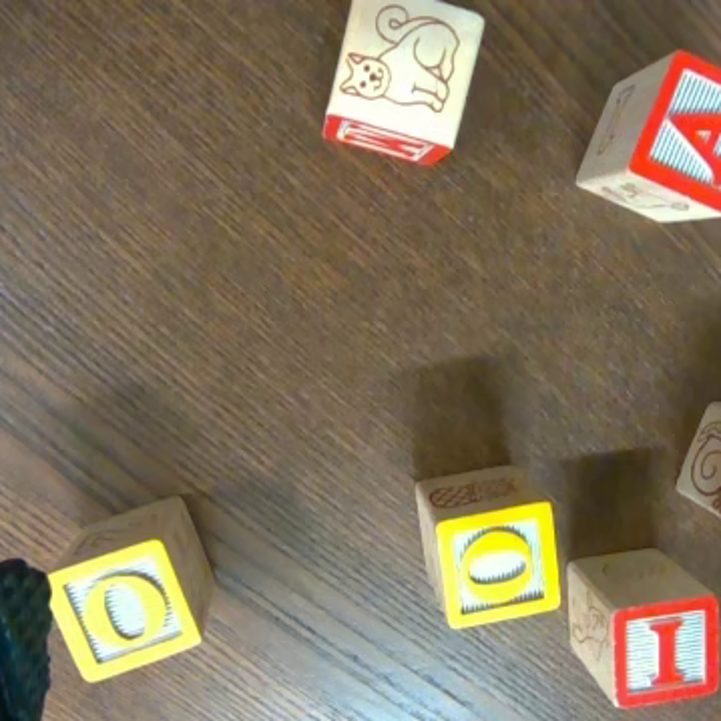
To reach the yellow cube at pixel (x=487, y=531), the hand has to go right.
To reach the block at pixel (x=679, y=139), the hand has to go right.
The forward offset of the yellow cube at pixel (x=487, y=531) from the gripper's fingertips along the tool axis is 2.3 in.
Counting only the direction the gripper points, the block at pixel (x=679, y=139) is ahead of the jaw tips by 3.8 in.
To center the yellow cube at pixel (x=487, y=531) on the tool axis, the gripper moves 1.2 in to the right and 1.5 in down.
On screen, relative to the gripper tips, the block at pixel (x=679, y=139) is higher.
